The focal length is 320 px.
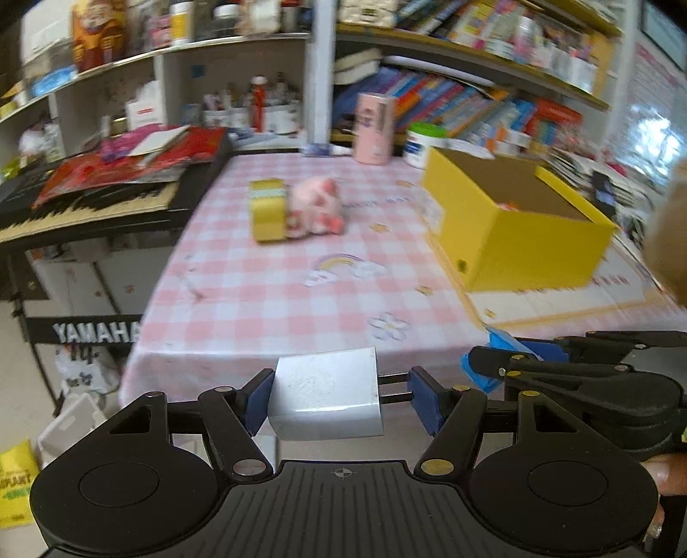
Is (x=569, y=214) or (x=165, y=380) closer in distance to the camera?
(x=165, y=380)

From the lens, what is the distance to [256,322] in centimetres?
32.2

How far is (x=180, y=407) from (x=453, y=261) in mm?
391

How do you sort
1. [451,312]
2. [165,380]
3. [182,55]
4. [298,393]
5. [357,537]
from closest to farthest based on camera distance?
[357,537] < [298,393] < [165,380] < [451,312] < [182,55]

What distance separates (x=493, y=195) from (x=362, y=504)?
1.914ft

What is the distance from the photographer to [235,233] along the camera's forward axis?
44.2cm

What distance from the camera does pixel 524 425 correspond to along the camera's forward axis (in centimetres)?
7.0

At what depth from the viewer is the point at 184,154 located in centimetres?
54.5

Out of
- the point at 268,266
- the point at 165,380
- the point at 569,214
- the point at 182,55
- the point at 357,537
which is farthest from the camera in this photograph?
the point at 182,55

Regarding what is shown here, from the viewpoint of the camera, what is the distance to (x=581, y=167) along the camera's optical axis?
2.048ft

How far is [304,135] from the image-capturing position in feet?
2.53

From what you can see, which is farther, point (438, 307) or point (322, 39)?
point (322, 39)

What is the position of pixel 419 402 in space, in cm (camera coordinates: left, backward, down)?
(-2.9, -11.9, 4.2)

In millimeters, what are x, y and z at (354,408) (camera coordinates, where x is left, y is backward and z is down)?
(-4, -121, 44)

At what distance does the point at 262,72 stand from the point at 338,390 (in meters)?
1.02

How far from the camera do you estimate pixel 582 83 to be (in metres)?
0.59

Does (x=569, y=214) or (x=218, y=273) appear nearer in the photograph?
(x=218, y=273)

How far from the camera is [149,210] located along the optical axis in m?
0.47

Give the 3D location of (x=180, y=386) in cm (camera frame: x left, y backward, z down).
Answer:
(17.7, -30.4, 9.7)

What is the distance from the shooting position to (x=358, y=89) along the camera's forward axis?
705 millimetres

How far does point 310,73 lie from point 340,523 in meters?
0.81

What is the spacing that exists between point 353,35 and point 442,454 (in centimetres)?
89.9

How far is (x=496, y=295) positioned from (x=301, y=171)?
0.46 m
